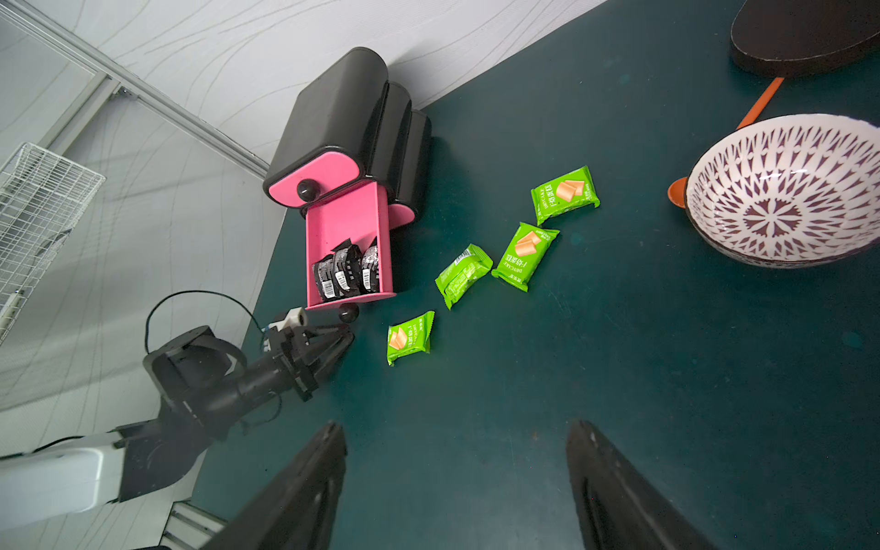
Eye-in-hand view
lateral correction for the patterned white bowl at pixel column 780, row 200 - right by 0.27 m
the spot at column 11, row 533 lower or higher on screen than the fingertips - lower
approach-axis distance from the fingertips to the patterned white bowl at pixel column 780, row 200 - 0.19 m
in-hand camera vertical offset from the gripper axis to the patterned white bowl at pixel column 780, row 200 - up by 0.02 m
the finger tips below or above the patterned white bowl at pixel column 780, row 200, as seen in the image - below
